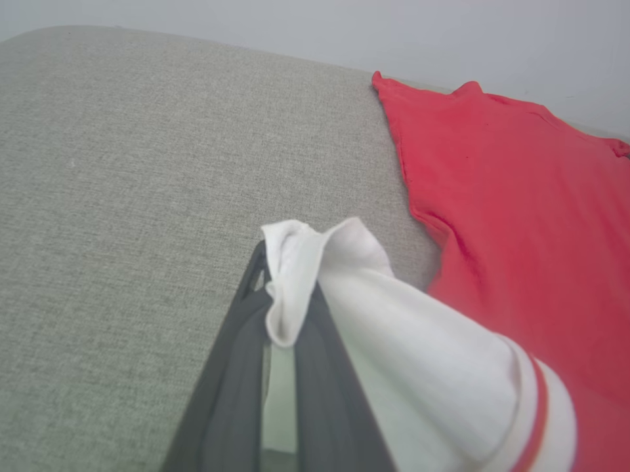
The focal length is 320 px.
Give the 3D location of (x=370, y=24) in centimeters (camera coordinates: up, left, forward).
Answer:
(31.3, -8.1, 46.5)

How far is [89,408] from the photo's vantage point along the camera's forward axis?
0.11 meters

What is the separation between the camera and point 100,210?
15.6 cm

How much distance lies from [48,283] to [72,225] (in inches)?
1.27

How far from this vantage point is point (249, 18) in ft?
1.52

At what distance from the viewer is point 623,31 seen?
1.483ft

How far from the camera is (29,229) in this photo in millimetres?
142

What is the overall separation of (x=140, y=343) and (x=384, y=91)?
0.937 ft

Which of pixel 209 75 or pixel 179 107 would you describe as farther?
pixel 209 75

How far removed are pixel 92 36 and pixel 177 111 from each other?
0.19 metres

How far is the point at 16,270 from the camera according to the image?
0.13 metres

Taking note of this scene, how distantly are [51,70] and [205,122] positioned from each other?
15.2 centimetres

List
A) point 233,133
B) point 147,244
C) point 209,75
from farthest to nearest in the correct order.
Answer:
1. point 209,75
2. point 233,133
3. point 147,244

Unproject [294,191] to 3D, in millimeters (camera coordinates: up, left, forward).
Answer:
(27, 13, 191)

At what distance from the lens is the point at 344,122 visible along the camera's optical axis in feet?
0.84

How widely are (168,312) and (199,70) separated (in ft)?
0.77

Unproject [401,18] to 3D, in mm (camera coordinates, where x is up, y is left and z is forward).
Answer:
(316, -125, 458)

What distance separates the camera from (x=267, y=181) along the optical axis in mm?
192

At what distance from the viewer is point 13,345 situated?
0.11 meters

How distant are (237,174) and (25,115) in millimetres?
154

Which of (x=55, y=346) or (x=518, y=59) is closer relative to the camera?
(x=55, y=346)

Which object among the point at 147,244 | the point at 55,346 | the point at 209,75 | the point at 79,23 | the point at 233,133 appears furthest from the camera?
the point at 79,23

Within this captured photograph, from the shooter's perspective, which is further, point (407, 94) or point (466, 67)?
point (466, 67)
